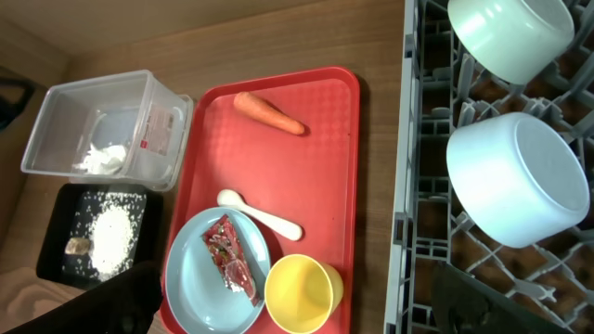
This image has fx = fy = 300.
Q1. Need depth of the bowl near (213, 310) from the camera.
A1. 43.0 centimetres

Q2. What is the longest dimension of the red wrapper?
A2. 12.8 centimetres

